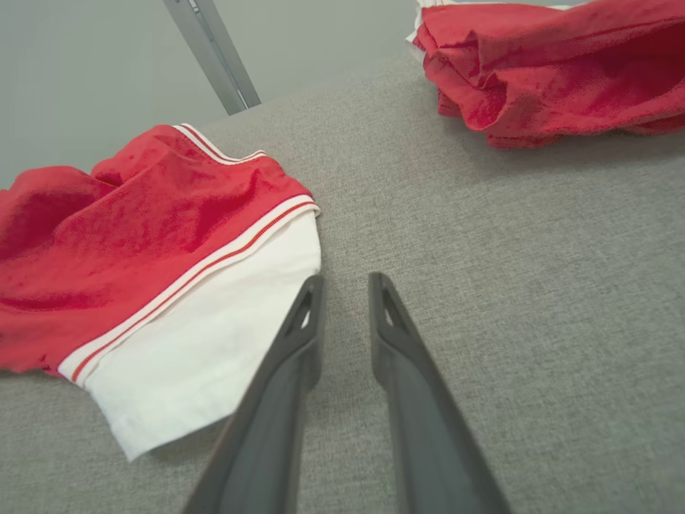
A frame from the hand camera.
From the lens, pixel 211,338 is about 15.6 cm away.
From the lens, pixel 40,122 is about 63.8 cm away.
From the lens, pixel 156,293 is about 17.9 cm away.
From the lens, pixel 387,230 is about 18.8 cm away.
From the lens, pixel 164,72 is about 61.1 cm away.
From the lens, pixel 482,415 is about 12.6 cm away.
